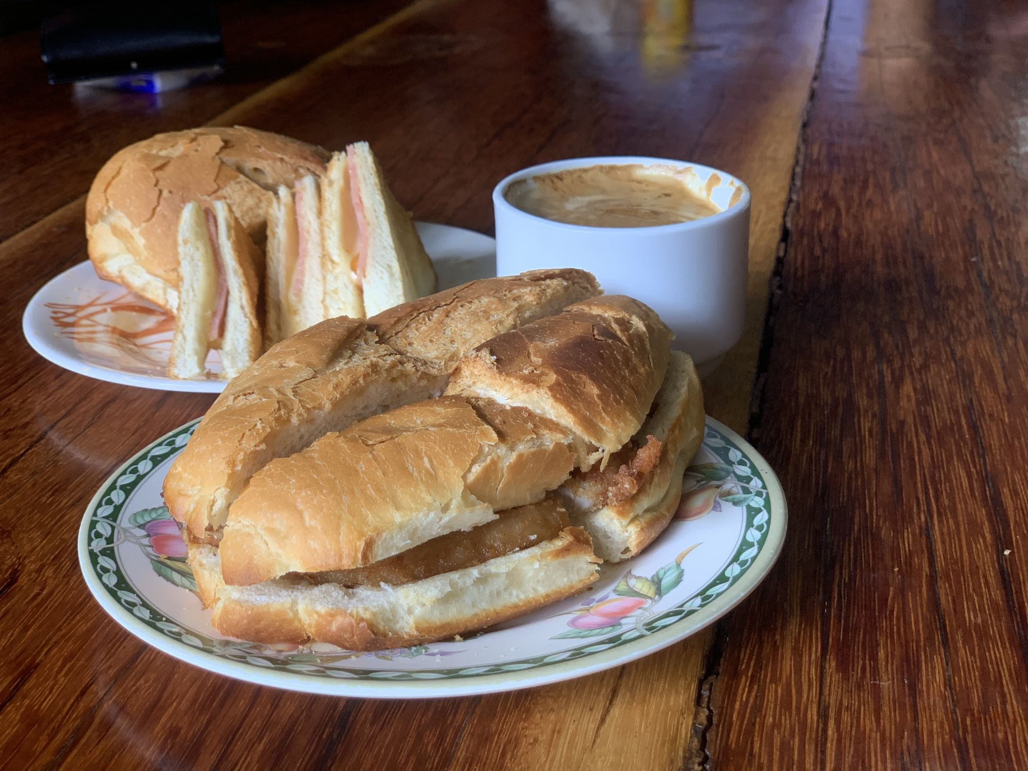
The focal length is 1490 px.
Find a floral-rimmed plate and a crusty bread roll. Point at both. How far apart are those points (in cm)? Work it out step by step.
Floral-rimmed plate: pixel (474, 664), depth: about 37.5 cm
Crusty bread roll: pixel (441, 464), depth: about 39.6 cm
Difference in the image plane: about 5.0 cm
Depth difference = 39.6 - 37.5 = 2.1 cm
Total distance = sqrt(difference in the image plane^2 + depth difference^2) = sqrt(5.0^2 + 2.1^2) = 5.4 cm
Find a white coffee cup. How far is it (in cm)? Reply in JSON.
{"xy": [648, 255], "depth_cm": 50.6}
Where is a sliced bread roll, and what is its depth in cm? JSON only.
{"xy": [452, 451], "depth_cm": 40.0}
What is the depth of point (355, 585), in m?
0.394
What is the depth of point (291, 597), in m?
0.389
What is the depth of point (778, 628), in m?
0.412
